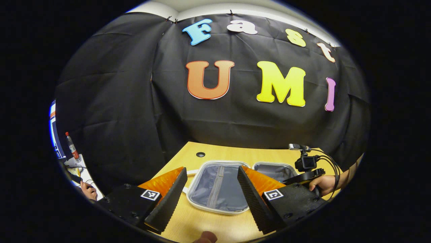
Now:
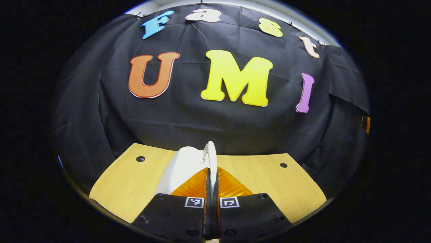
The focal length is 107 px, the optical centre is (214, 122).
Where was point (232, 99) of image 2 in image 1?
[280, 101]
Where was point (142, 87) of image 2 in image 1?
[202, 90]
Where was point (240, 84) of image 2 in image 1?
[285, 89]
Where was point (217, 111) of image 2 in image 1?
[268, 111]
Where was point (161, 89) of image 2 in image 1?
[221, 92]
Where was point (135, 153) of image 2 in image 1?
[194, 150]
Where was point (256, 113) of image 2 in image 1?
[296, 112]
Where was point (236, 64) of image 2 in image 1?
[280, 73]
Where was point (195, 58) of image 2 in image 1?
[248, 67]
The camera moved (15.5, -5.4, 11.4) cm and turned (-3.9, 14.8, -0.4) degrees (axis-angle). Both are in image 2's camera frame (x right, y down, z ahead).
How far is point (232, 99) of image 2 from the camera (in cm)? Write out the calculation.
In image 1: (280, 101)
Lens distortion: too large to triangulate
Depth by eye ~ 48.9 cm
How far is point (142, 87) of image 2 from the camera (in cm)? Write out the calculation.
In image 1: (202, 90)
Lens distortion: too large to triangulate
Depth by eye ~ 44.1 cm
